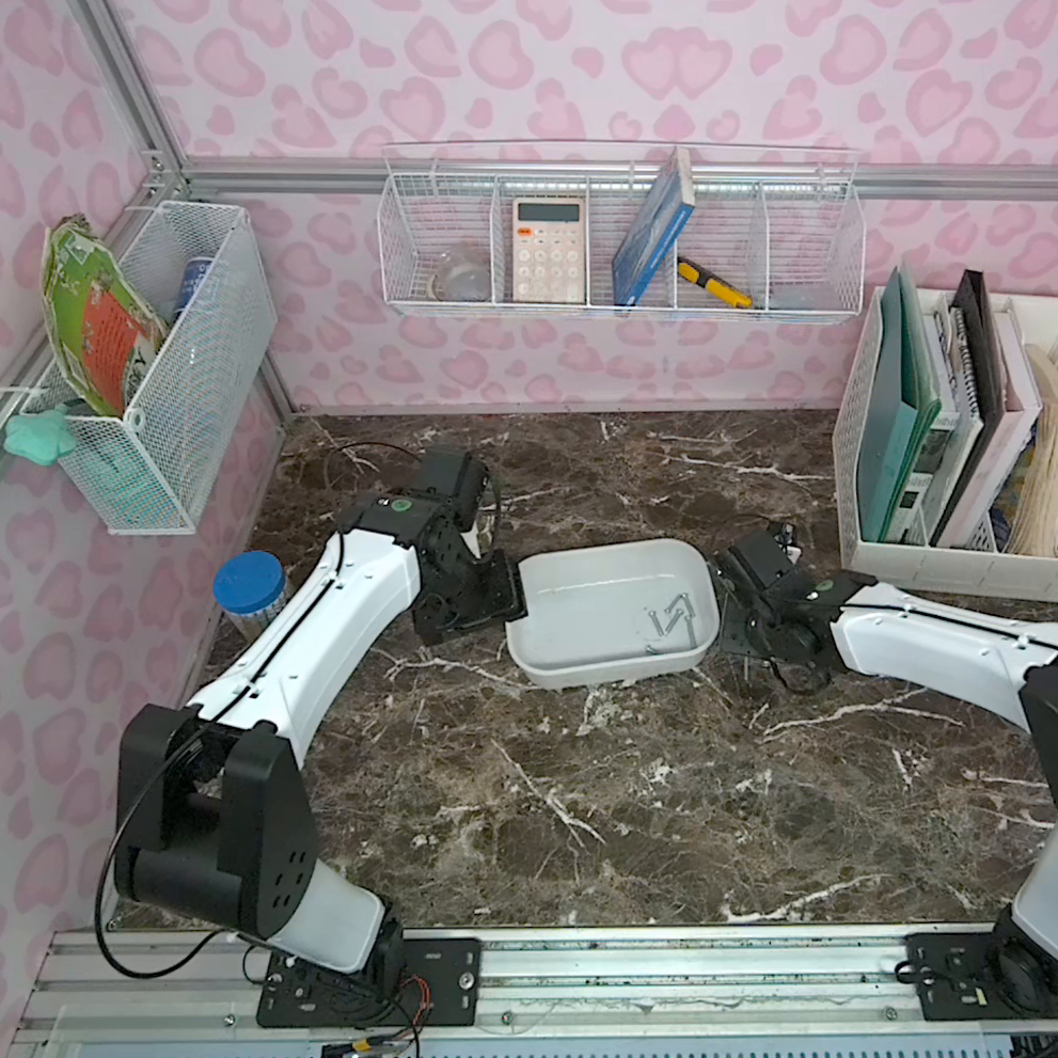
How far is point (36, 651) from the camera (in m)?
0.768
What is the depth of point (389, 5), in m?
0.845
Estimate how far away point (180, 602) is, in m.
1.004
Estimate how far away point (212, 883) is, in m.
0.440
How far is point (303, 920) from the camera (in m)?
0.540
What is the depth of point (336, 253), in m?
1.071
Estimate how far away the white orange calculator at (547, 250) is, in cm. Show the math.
Real span ~ 12.7 cm
Edge pixels: (547, 198), (547, 303)
Span in the image = 303 - 198 = 105 px
Focal length ~ 800 px
Depth = focal length * real span / span in the image = 800 * 12.7 / 105 = 96.8 cm
